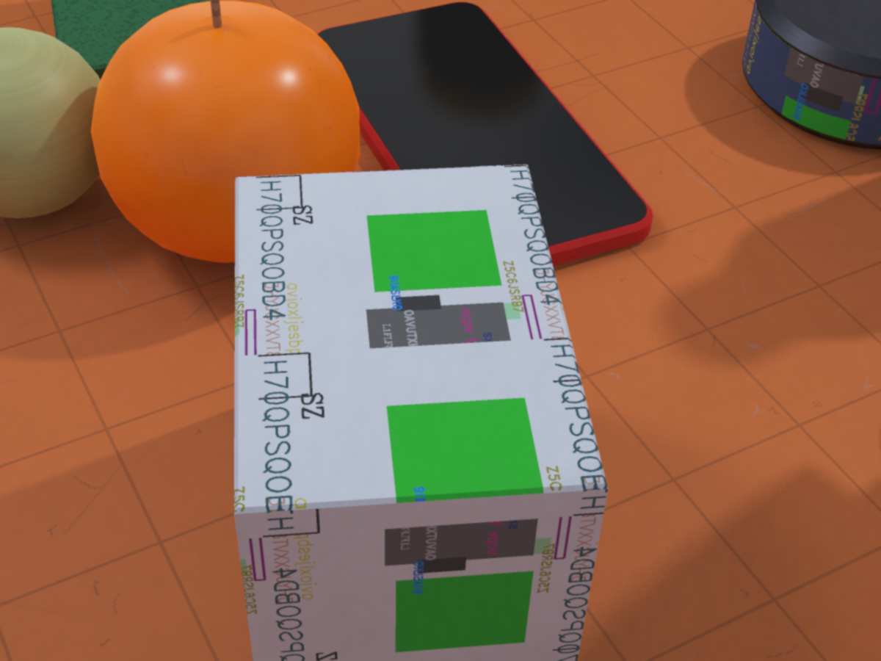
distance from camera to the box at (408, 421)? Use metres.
0.261

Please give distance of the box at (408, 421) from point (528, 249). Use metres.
0.058

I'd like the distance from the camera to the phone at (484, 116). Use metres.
0.451

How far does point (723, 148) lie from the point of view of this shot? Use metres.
0.456

